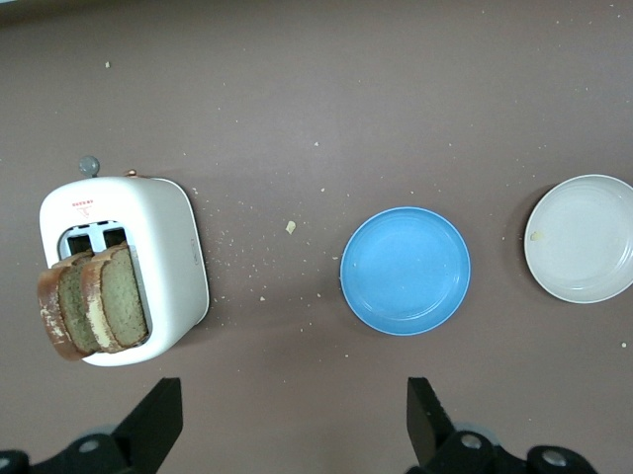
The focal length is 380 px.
the blue plate at x=406, y=262 real width: 7.8 inches
the slice at x=60, y=298 distance from lens: 14.6 inches
the toaster at x=95, y=212 observed depth: 16.8 inches
